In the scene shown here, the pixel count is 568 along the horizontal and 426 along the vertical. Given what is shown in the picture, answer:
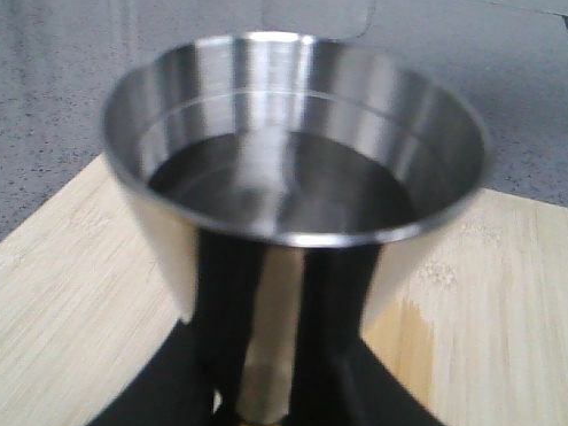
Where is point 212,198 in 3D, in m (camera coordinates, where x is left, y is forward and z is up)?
(0.013, 0.104, 0.003)

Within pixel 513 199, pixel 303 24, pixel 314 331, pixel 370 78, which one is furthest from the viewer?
pixel 303 24

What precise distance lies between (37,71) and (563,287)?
375mm

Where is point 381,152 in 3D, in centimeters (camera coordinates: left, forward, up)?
(-1.7, 10.1, 1.1)

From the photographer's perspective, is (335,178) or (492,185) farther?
(492,185)

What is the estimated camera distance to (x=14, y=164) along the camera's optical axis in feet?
1.060

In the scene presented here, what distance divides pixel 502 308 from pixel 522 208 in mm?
86

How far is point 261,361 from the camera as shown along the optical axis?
0.076 m

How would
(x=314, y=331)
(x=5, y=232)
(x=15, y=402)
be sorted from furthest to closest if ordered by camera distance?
(x=5, y=232)
(x=15, y=402)
(x=314, y=331)

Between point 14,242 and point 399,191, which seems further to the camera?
point 14,242

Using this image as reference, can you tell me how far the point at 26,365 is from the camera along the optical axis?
0.204 meters

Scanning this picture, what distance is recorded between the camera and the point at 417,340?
23.3 cm

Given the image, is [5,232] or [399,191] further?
[5,232]

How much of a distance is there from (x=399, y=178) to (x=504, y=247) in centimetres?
21.2

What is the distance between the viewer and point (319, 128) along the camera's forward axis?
10.5 centimetres

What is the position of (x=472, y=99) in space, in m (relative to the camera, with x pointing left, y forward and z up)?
(-0.156, 0.471, 0.094)

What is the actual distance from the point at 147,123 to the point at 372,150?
0.131 ft

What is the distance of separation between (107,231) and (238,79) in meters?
0.183

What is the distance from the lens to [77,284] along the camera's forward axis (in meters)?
0.236

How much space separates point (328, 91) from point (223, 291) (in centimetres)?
5.1

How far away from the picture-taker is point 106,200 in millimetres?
281

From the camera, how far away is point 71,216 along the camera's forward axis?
0.268 m

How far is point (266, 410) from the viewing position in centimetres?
8.6
